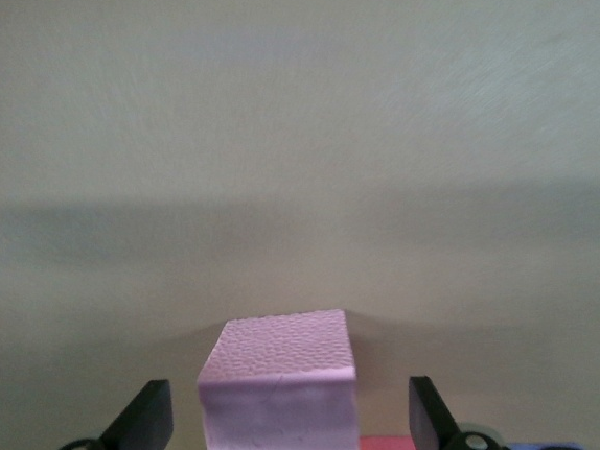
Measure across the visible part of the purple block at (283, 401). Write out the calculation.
True size ≈ 5.6 cm
Endpoints: (202, 407), (355, 397)
Size in pixels = sqrt((355 - 202)^2 + (407 - 397)^2) = 153 px
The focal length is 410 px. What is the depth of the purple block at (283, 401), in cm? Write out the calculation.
Depth = focal length * true size / size in pixels = 410 * 5.6 / 153 = 15.0 cm
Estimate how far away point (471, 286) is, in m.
0.20
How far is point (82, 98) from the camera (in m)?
0.18
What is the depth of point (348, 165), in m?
0.19
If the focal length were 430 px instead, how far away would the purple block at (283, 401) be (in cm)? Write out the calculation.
Depth = focal length * true size / size in pixels = 430 * 5.6 / 153 = 15.7 cm
